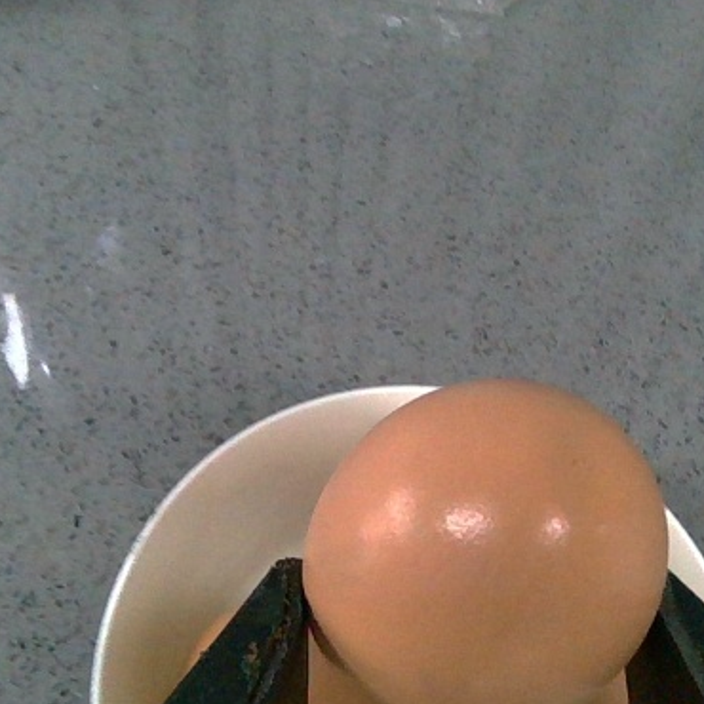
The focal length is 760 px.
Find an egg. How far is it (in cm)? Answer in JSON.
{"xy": [489, 545], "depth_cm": 8.2}
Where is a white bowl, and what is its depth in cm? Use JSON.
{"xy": [234, 516], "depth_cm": 15.6}
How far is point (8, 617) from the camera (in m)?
0.175
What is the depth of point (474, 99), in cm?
32.4
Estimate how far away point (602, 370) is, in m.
0.240
